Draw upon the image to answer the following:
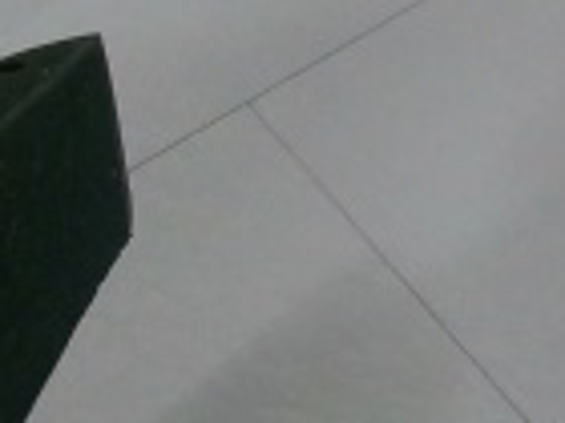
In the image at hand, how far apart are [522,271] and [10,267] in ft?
0.291

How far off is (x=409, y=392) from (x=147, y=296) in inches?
1.74

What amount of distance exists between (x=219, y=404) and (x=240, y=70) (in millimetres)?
63

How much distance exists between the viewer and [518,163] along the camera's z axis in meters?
0.155

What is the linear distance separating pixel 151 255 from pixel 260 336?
0.023 m

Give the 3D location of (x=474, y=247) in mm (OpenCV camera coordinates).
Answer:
(33, 6, 147)

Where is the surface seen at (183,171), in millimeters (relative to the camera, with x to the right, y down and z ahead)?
(-16, -7, 156)

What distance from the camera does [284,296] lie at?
0.144m

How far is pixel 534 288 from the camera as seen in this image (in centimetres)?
14.3

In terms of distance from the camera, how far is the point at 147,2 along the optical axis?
0.174 meters

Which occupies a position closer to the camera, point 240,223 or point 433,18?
point 240,223

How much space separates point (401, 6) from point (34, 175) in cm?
10.6

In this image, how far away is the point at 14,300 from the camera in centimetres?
8.6

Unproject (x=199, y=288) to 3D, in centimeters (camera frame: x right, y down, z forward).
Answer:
(-1.3, 1.2, 14.5)

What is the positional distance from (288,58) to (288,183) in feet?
0.089

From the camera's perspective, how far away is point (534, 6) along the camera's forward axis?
0.172 meters

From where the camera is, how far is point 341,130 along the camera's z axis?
15.9 cm

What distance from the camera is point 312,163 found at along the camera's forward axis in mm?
156

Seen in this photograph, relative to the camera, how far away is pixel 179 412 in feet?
0.446
